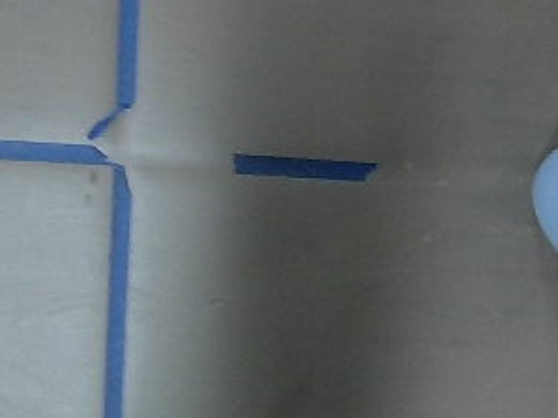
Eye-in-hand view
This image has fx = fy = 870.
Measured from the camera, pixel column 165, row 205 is 448 mm away.
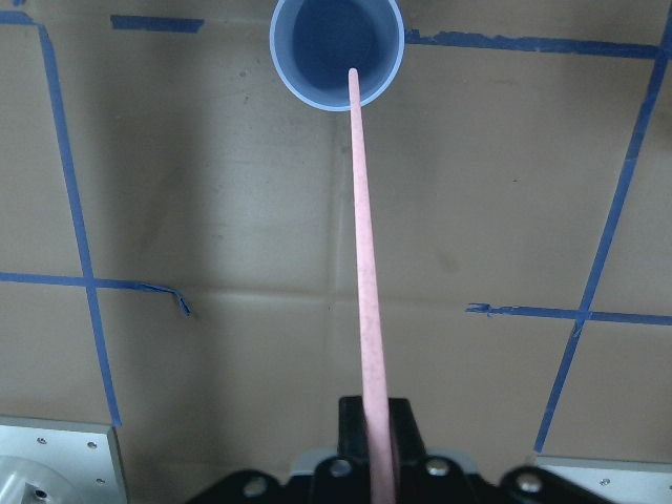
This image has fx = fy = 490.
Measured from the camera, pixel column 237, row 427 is 555 mm away.
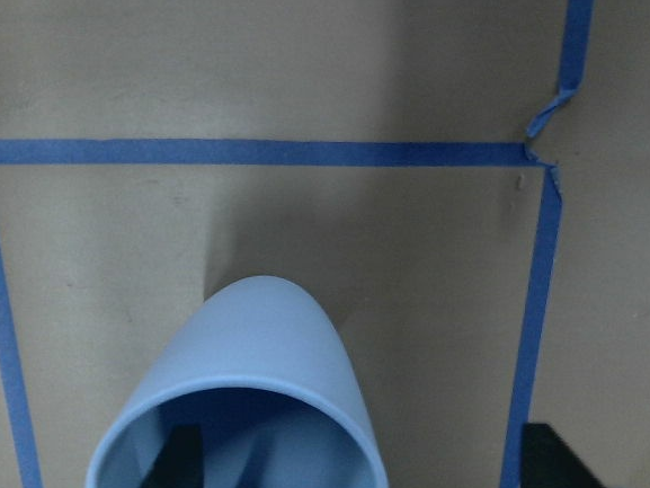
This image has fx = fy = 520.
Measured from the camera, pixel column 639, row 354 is 247 mm away.
